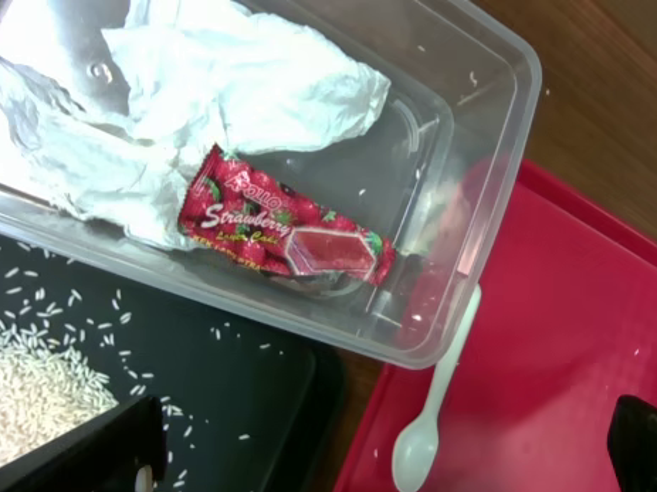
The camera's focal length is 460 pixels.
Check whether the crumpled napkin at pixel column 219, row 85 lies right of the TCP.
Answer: no
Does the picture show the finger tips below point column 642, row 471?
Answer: no
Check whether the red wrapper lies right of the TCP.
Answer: no
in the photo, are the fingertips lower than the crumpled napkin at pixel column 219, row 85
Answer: yes
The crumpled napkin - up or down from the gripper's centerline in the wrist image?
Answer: up
